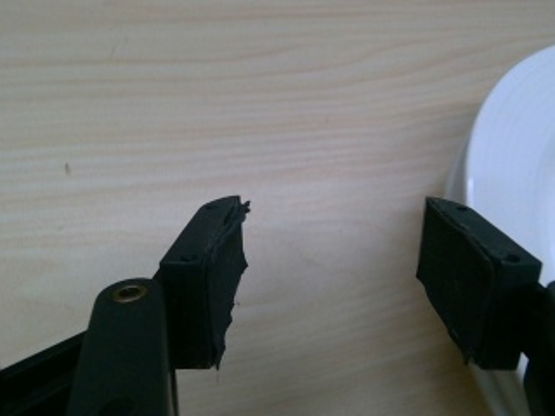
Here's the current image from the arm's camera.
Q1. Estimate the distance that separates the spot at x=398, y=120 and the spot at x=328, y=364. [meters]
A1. 0.129

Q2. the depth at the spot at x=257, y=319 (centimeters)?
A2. 14.4

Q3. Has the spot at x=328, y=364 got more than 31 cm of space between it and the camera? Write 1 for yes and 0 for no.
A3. 0

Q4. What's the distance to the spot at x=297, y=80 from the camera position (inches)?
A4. 8.1

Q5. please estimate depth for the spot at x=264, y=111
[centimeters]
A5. 19.5

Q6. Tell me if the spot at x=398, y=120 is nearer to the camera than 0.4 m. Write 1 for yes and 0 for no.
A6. 1

